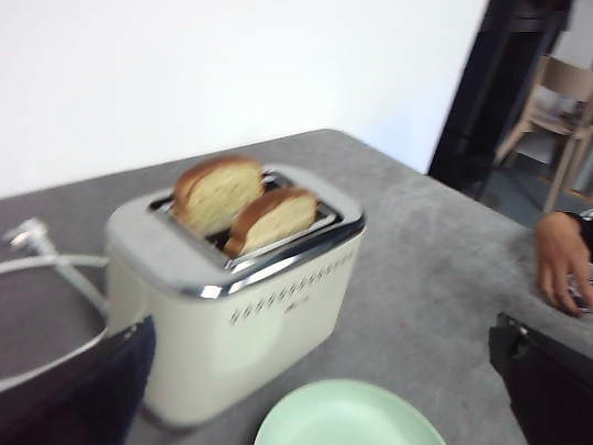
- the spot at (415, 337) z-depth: 66 cm
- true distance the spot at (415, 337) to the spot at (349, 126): 81 cm
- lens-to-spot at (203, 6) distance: 84 cm
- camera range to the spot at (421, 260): 82 cm
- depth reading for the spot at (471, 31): 157 cm
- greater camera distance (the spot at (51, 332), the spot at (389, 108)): the spot at (389, 108)
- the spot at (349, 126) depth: 135 cm
